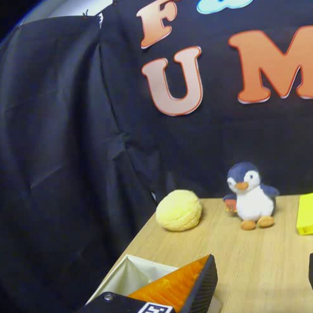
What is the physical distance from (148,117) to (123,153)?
10.48 inches

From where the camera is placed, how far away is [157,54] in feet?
2.822

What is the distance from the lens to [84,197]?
1.044m

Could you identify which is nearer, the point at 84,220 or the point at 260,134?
the point at 260,134

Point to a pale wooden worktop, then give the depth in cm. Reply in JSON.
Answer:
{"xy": [266, 312], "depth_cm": 28.1}

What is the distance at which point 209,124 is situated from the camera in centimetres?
83.0

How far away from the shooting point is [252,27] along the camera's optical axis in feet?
1.829

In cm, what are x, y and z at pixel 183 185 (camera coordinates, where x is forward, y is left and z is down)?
(110.3, -13.8, 17.5)

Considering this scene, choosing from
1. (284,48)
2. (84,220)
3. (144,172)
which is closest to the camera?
(284,48)

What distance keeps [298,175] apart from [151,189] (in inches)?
31.42

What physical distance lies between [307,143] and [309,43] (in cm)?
41.6

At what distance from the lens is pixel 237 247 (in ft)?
1.666

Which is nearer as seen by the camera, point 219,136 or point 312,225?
point 312,225

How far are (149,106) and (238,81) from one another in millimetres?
466

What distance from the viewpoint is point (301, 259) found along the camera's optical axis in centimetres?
36.1

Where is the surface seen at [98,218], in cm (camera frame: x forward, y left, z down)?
(109.8, 35.0, 35.7)

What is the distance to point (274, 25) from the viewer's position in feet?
1.661

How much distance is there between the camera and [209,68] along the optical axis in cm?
72.5
